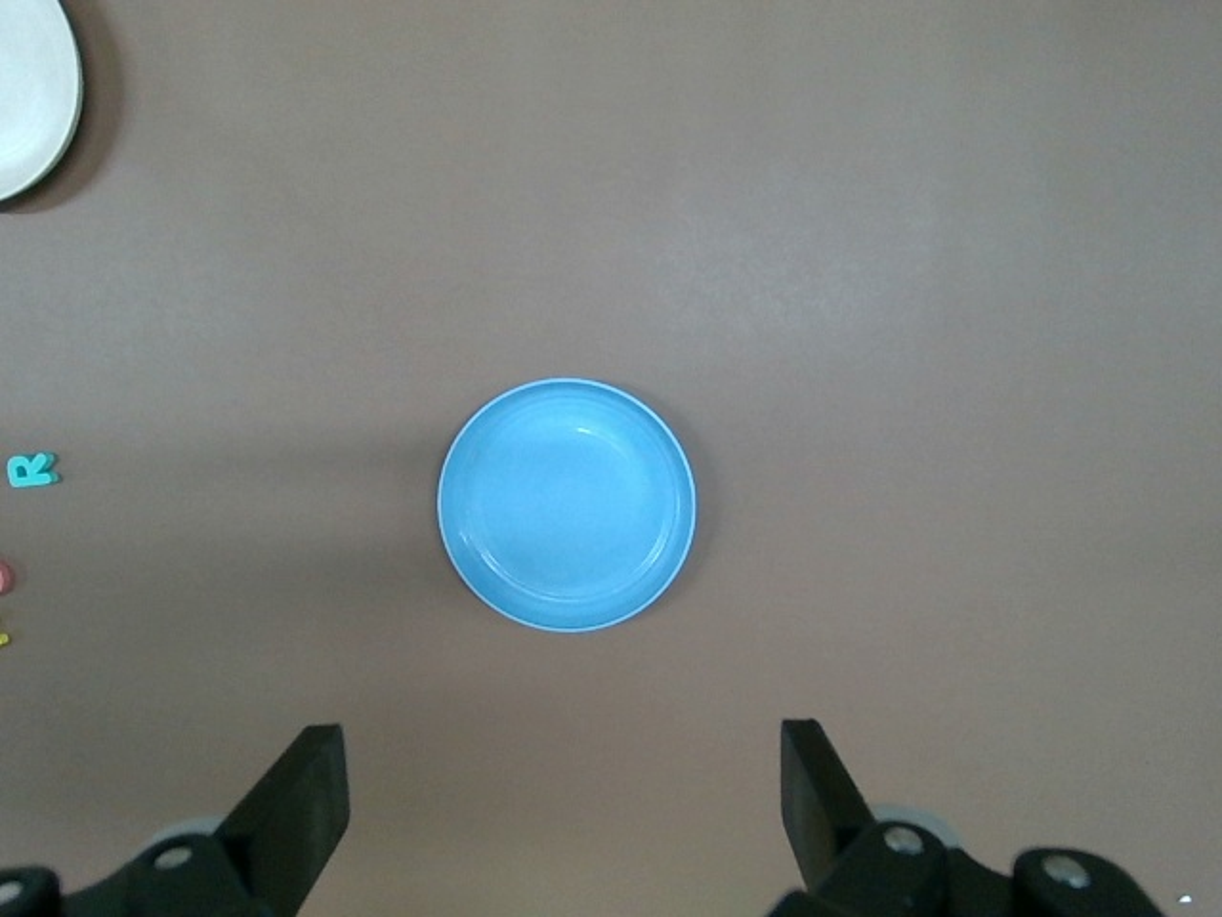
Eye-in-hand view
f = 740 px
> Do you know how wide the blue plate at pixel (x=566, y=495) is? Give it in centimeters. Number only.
19.6
